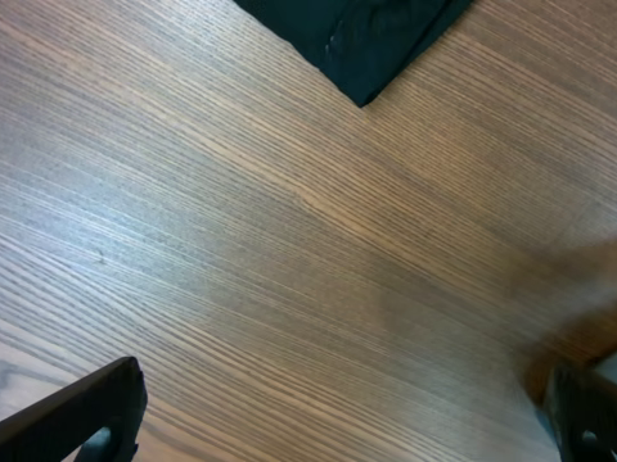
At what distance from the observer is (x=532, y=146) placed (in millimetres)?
239

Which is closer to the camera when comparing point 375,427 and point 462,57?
point 462,57

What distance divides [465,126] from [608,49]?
87 mm

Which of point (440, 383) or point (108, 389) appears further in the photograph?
point (440, 383)

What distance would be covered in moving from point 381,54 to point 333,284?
150 mm

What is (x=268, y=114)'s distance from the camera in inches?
9.94

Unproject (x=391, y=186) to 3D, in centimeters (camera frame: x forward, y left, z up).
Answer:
(25.9, -5.2, 2.8)

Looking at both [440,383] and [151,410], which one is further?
[151,410]

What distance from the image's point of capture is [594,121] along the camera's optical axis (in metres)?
0.23

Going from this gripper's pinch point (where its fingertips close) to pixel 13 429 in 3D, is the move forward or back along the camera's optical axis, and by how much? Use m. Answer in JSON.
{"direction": "back", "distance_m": 0.028}

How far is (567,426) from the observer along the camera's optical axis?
0.270 ft

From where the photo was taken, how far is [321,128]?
9.90 inches

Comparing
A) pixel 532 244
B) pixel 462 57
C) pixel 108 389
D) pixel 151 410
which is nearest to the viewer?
pixel 108 389

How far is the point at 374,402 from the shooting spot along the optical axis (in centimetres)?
32.1

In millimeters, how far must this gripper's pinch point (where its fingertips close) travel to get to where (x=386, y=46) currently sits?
172

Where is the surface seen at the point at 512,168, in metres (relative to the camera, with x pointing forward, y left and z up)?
(0.245, -0.125, 0.038)

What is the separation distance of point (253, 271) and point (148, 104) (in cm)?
12.3

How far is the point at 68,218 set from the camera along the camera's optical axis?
29.4 centimetres

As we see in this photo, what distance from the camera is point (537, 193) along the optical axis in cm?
24.8

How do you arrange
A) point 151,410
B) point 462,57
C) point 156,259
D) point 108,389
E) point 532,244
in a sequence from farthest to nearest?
point 151,410 > point 156,259 > point 532,244 > point 462,57 > point 108,389

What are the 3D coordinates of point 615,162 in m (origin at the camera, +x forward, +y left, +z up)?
(0.236, -0.187, 0.042)

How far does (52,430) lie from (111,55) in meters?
0.24

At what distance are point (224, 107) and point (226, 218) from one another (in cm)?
7.1

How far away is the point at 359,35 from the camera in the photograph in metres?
0.20

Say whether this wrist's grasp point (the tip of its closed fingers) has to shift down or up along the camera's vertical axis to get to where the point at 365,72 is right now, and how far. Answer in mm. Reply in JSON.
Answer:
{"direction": "up", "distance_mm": 115}

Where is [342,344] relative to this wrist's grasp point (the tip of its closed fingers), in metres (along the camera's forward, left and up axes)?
(0.210, -0.017, -0.049)

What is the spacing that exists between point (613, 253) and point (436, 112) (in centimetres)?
15.3
